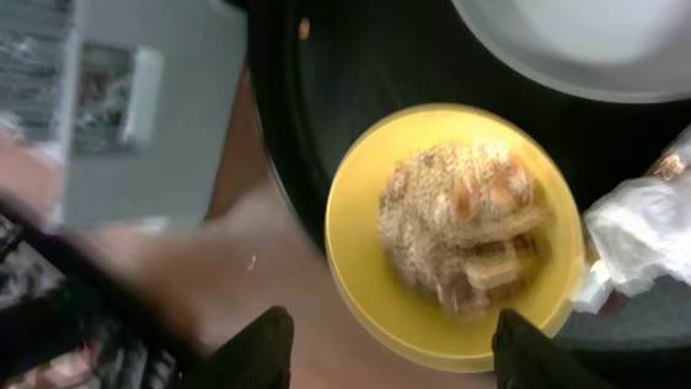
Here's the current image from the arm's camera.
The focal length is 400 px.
Query: Imagine arms parked at each side of the frame. Which arm, right or left, would need to stretch less to reach the rack near <111, 84>?
Result: left
Query: If x were measured rightward from the left edge, which of the rack near <111, 84> and the image centre would have the higher x, the centre or the object?
Result: the centre
